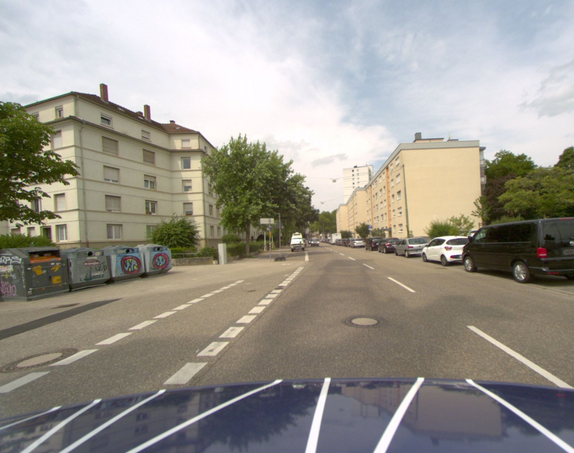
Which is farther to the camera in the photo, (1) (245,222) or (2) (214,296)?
(1) (245,222)

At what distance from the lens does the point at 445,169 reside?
4044 centimetres

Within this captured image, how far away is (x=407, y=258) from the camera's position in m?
17.2

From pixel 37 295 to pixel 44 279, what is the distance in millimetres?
588

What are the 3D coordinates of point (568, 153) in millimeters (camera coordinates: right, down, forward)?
(46614, -12179, 39502)

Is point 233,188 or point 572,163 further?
point 572,163

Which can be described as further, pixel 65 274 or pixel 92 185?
pixel 92 185

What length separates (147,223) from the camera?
116 ft

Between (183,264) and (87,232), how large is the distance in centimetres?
1576

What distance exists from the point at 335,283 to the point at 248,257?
58.6 ft

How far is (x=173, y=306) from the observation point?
7.91m

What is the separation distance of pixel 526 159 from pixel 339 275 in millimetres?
49229

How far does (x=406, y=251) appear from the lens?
737 inches

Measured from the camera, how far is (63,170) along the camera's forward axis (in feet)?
41.6

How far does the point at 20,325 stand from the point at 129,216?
92.5ft

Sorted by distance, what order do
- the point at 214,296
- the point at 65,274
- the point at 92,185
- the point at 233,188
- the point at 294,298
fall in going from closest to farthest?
1. the point at 294,298
2. the point at 214,296
3. the point at 65,274
4. the point at 233,188
5. the point at 92,185

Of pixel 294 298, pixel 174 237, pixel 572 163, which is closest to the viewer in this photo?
pixel 294 298

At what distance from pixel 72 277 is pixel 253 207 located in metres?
13.2

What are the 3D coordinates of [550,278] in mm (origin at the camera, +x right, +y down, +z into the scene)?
(8809, 1709, 7846)

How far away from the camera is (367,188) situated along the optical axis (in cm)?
7508

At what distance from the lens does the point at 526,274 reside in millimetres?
7250

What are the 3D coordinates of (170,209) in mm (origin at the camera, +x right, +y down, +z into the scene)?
(-14451, -2062, 38207)

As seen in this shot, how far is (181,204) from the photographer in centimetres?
3875
